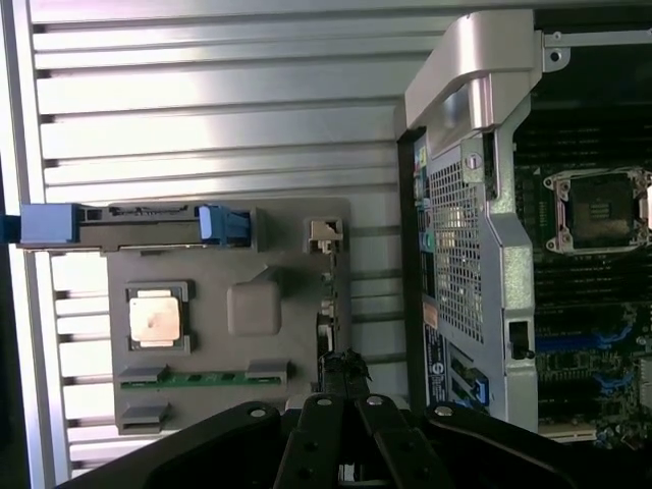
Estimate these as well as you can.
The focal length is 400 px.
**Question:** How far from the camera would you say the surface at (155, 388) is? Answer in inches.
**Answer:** 13.1

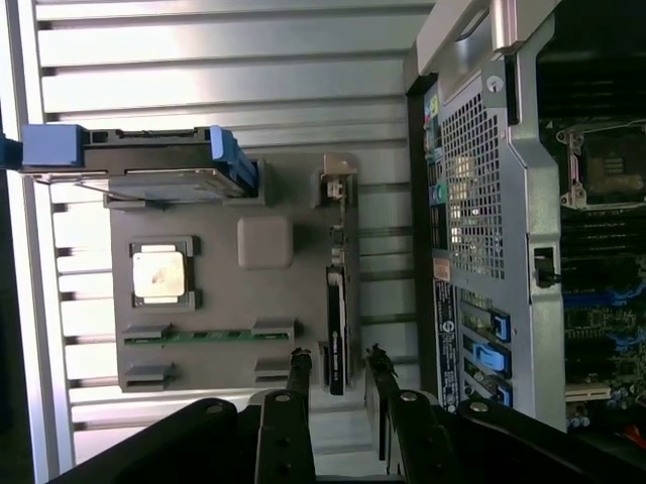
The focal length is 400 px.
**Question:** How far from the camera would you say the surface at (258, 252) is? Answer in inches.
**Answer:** 8.4

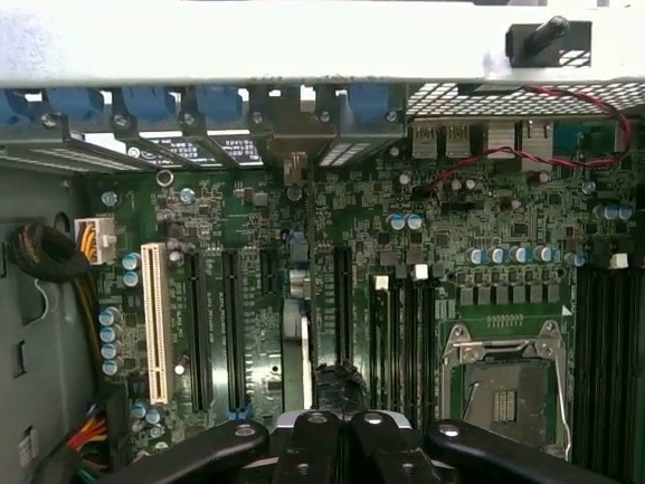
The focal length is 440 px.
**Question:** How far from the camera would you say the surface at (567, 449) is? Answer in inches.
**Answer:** 10.3

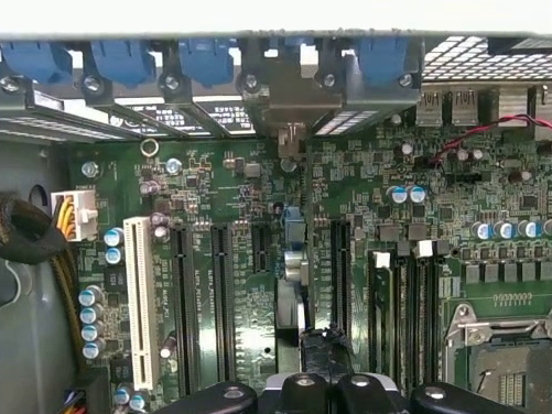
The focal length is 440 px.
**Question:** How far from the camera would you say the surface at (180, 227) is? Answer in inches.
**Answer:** 8.7

